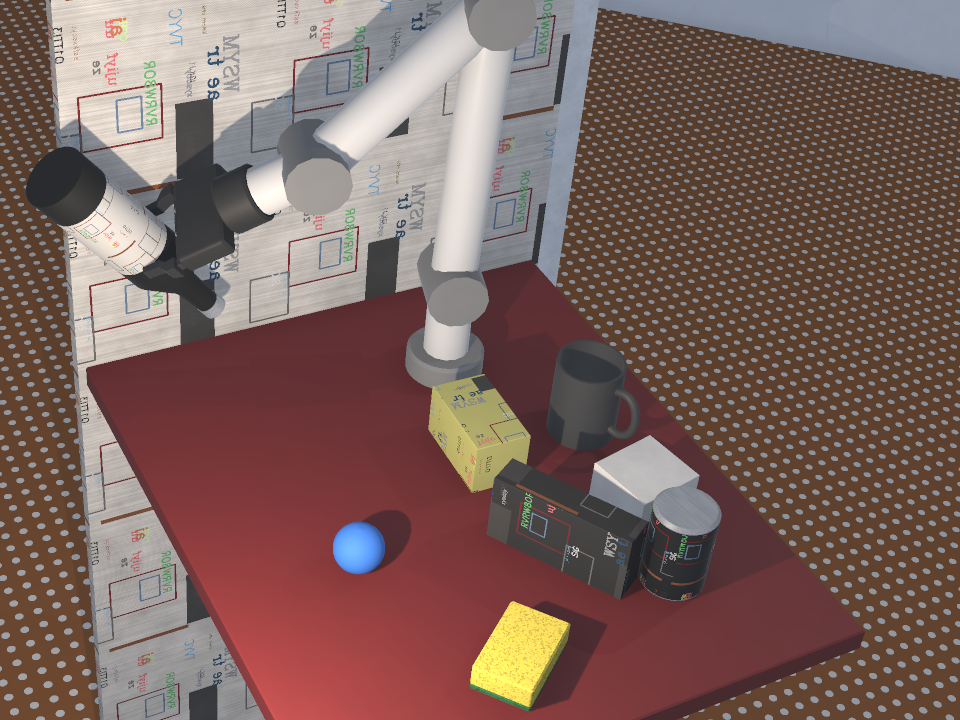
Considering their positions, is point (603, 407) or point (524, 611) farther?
point (603, 407)

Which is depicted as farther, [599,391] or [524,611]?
[599,391]

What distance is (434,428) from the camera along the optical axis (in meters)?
2.00

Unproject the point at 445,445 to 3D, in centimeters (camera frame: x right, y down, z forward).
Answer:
(-4.1, 10.1, 198.0)

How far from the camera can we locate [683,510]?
1790mm

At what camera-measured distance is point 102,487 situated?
2182 mm

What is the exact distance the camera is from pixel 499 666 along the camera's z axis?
5.572 feet

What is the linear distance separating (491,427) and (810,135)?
266.0 centimetres

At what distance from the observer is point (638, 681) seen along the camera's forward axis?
1.74 m

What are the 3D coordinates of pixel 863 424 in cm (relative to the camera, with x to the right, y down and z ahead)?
(79.3, 13.3, 346.3)

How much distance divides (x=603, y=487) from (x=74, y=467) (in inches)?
60.73

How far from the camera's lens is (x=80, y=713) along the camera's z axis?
2.71 meters

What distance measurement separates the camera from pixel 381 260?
7.148 ft

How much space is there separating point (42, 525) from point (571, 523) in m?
1.51

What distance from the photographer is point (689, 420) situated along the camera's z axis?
3.42 meters

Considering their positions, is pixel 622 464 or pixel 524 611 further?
pixel 622 464

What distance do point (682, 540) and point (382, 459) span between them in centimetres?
39.0

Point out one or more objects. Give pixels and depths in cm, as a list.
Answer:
- mug (588,403): 196.9 cm
- box (566,528): 181.5 cm
